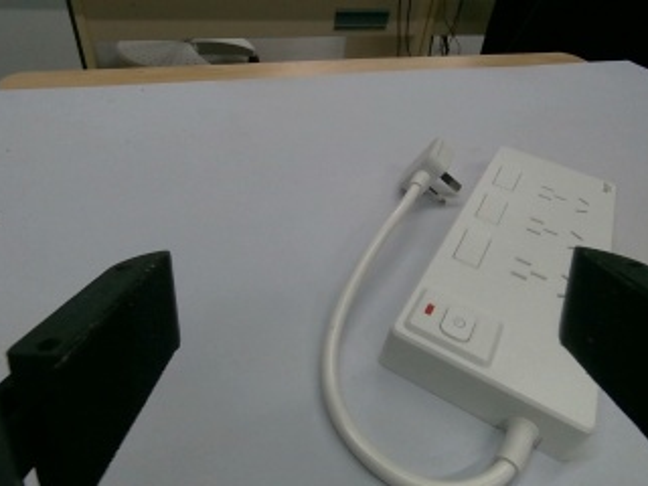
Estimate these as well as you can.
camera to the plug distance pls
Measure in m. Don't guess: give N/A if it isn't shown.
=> 0.287 meters.
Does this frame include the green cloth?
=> No.
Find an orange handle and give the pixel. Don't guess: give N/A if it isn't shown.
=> N/A
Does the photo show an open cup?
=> No.
